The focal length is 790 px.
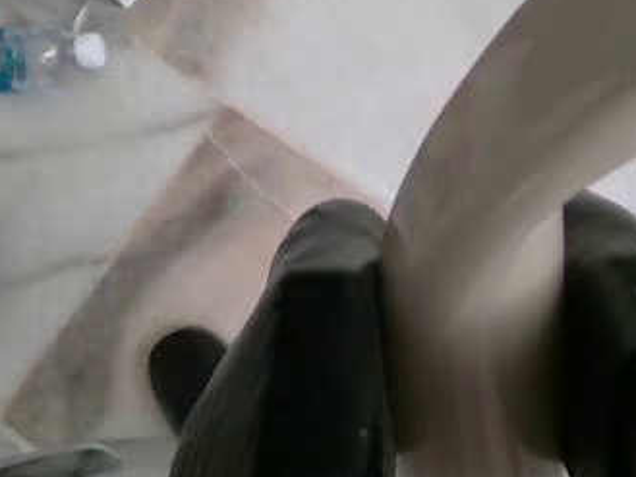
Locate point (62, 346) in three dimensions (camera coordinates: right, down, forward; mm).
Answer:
(-207, 87, 653)

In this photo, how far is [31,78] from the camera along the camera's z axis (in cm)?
63.4

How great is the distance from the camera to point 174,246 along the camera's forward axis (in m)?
0.645

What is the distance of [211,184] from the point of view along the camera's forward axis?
0.643 m

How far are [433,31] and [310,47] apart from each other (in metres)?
0.105

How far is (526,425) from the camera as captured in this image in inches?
3.01

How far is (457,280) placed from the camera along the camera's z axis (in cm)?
6.9

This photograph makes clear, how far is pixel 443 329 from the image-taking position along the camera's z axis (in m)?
0.071

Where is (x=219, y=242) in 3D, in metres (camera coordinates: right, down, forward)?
(-0.080, 0.002, 0.646)

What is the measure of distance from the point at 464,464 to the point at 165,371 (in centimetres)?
57.9

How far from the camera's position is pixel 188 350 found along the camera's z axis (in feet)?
2.086

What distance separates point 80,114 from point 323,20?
0.701 feet

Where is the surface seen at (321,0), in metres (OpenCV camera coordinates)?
(0.003, -0.200, 0.645)

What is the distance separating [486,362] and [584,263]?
13 millimetres

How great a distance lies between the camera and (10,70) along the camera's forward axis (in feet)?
2.064

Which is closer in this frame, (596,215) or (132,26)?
(596,215)

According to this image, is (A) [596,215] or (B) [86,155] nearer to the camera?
(A) [596,215]

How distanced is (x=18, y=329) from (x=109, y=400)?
0.309 ft

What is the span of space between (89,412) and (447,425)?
2.050ft

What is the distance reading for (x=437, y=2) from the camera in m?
0.647
